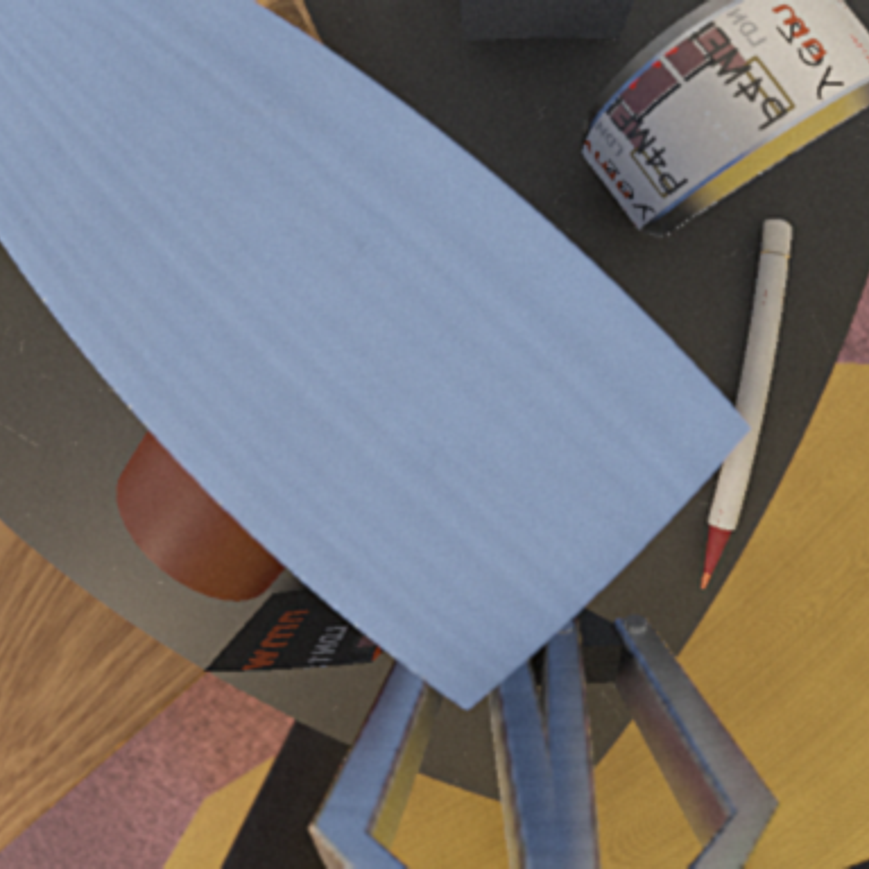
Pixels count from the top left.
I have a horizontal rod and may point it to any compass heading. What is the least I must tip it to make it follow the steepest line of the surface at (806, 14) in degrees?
2
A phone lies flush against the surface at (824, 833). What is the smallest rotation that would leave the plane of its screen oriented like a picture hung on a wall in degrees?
0
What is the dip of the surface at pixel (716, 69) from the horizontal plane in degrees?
35
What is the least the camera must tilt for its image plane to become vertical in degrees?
80
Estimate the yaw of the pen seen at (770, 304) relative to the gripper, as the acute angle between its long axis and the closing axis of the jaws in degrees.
80
